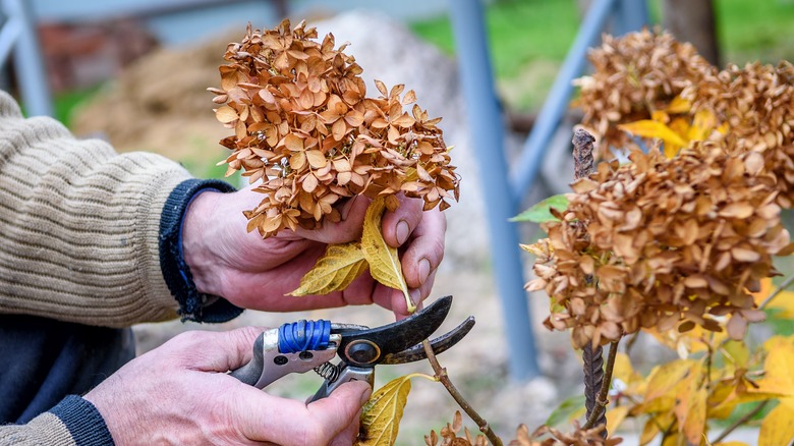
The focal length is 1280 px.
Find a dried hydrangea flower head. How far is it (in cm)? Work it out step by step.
Location: (661, 244)
Opposite edges: (530, 289), (779, 206)
Apparent span = √((779 − 530)² + (289 − 206)²) = 262 px
True span ≈ 11.9 cm
Distance = focal length × true span / apparent span = 1280 × 11.9 / 262 = 58.1 cm
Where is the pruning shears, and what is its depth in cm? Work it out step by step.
Location: (347, 345)
Opposite edges: (231, 372), (473, 325)
Apparent span = √((473 − 231)² + (372 − 325)²) = 247 px
True span ≈ 13.7 cm
Distance = focal length × true span / apparent span = 1280 × 13.7 / 247 = 71.0 cm
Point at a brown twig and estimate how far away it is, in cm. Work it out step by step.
Location: (589, 351)
Opposite edges: (580, 128), (605, 437)
Apparent span = √((605 − 580)² + (437 − 128)²) = 310 px
True span ≈ 15.8 cm
Distance = focal length × true span / apparent span = 1280 × 15.8 / 310 = 65.2 cm
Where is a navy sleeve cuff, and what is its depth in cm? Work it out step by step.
Location: (176, 257)
Opposite edges: (179, 183), (197, 321)
Apparent span = √((197 − 179)² + (321 − 183)²) = 139 px
True span ≈ 9.5 cm
Distance = focal length × true span / apparent span = 1280 × 9.5 / 139 = 87.5 cm
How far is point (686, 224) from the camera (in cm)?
57.2
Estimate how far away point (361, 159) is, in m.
0.662
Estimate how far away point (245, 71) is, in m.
0.673
